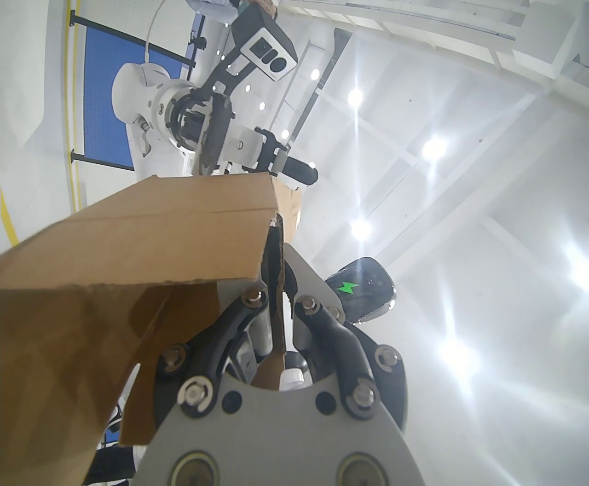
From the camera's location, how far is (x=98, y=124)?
233.0cm

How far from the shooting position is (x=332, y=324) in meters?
0.081

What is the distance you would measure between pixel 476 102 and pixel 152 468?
16.661ft

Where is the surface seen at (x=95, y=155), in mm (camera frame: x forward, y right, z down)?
(2552, -2264, -1114)

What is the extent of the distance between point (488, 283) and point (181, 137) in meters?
4.582

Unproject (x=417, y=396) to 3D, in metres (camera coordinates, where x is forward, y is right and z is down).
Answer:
(3.632, 2.348, 2.579)

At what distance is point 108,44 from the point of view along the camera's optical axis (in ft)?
6.170

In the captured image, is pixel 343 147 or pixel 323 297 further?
pixel 343 147

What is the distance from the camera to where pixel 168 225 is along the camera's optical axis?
0.272ft

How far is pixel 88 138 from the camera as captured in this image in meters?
2.409

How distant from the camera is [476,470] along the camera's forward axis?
2.600 metres

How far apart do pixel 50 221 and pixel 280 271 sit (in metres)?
3.109

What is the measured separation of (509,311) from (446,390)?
158.6 centimetres

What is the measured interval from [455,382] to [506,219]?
268.2 centimetres

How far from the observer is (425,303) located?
3.810m

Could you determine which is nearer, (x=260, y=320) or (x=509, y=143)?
(x=260, y=320)

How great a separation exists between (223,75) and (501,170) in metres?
4.716

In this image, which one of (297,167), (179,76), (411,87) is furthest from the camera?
(411,87)

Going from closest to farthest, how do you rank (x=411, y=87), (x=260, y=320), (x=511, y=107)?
(x=260, y=320) < (x=511, y=107) < (x=411, y=87)

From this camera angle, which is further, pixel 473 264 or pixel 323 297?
pixel 473 264

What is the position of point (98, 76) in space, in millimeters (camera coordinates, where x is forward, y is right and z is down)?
(2033, -1847, -1721)

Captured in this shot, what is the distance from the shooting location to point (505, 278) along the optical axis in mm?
3151

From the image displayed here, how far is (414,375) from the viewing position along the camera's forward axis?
3.726 meters
